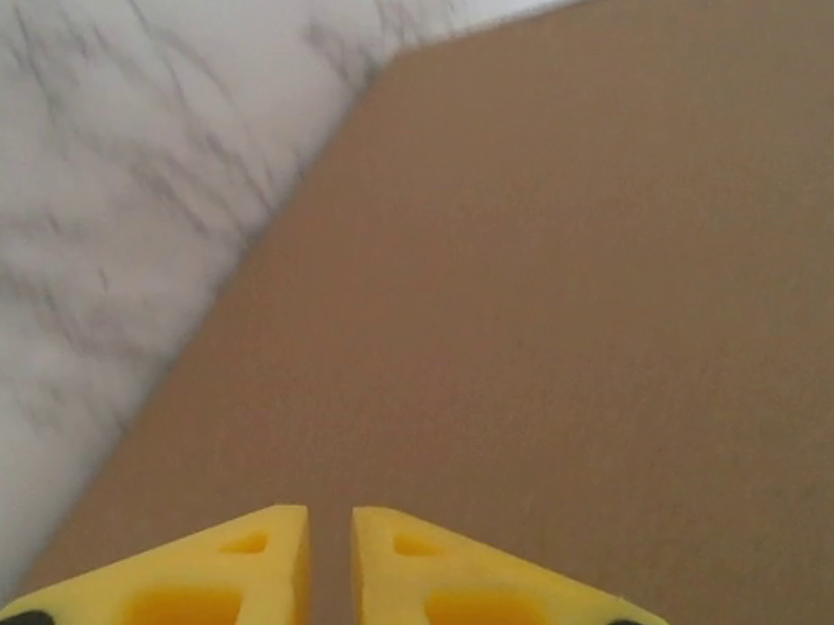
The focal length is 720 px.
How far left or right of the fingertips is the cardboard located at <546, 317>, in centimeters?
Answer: right 4.1
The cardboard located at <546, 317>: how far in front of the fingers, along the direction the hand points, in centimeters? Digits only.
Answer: 5.5
